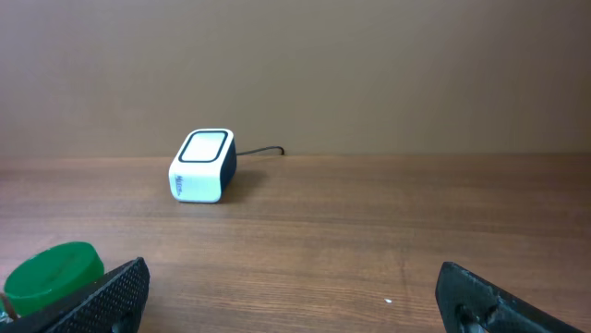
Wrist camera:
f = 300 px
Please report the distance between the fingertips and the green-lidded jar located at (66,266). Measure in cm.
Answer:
25.5
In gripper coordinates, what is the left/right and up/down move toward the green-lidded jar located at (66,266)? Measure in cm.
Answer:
19.3 left / 11.3 down
